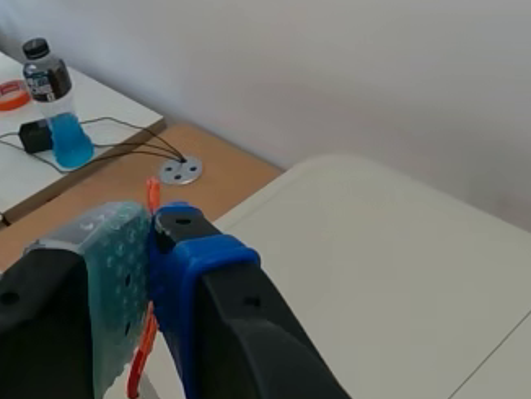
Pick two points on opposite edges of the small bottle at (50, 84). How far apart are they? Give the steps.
Real span ~ 22.6 cm
Opposite edges: (33, 39), (80, 164)
Span in pixels = sqrt((80 - 33)**2 + (164 - 39)**2) = 134 px
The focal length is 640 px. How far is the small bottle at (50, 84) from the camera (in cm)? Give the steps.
Depth = focal length * real span / span in pixels = 640 * 22.6 / 134 = 107.9 cm
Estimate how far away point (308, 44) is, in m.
0.824
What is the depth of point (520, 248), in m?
0.530
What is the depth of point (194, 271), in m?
0.103
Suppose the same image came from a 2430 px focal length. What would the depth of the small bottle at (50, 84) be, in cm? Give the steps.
Depth = focal length * real span / span in pixels = 2430 * 22.6 / 134 = 409.8 cm
